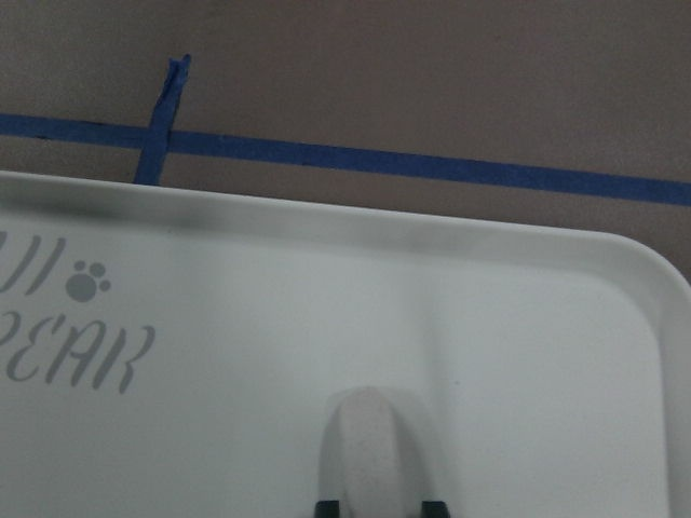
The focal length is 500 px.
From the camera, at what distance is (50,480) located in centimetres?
16.3

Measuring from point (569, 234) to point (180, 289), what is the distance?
13.9 cm

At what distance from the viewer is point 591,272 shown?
180 mm

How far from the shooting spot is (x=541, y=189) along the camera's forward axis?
0.638ft

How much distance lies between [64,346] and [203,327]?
49 millimetres

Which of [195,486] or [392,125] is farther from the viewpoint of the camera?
[392,125]

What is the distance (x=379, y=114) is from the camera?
0.206 m

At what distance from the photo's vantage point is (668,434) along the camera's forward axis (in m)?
0.163

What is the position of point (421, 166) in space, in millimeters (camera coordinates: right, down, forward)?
(30, -38, 198)

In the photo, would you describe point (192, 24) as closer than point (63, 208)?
No

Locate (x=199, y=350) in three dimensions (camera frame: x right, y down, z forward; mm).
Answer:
(-51, 31, 176)

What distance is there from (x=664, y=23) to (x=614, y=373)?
0.158 meters

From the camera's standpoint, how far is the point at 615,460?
0.162 meters

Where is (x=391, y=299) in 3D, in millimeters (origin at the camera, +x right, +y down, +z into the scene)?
(16, 13, 180)

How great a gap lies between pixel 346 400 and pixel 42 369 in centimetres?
10.6

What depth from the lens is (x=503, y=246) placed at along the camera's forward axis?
17.9 cm

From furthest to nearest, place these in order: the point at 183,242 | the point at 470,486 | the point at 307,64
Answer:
the point at 307,64 > the point at 183,242 > the point at 470,486

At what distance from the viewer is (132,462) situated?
6.47 inches

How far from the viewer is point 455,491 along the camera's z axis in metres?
0.160

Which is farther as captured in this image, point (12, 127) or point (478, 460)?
point (12, 127)

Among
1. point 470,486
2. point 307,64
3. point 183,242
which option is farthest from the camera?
point 307,64

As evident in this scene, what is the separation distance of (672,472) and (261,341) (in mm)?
141

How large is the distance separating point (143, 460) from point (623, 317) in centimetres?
17.1
